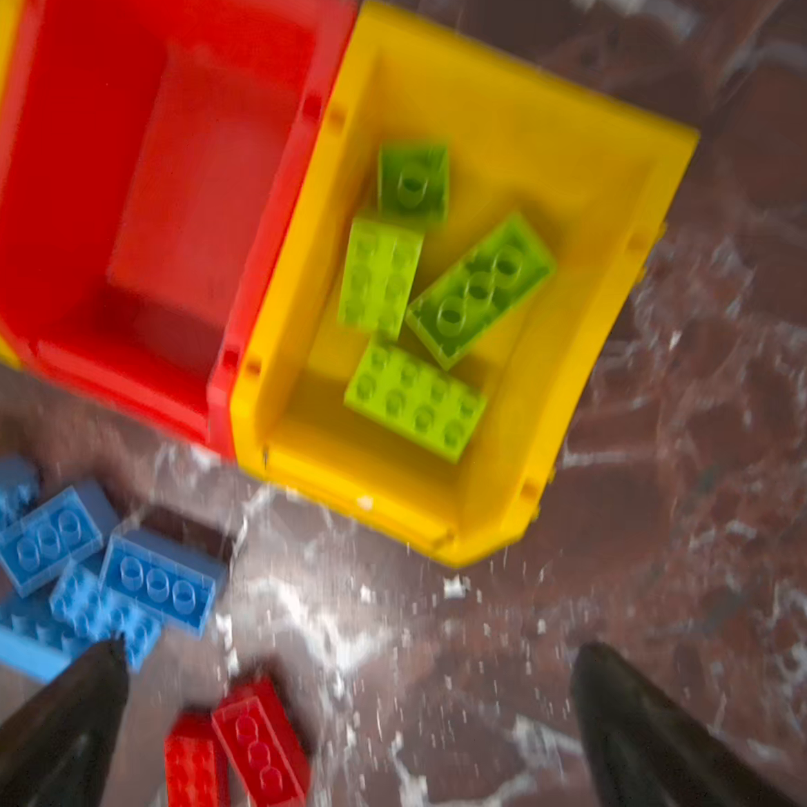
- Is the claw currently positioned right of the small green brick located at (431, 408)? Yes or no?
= no
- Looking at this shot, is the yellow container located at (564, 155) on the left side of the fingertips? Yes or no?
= no
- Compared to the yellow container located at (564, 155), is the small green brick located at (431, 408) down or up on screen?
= down
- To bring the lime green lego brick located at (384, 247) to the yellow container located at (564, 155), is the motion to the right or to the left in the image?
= right
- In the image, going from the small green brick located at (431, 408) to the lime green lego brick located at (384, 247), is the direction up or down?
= up
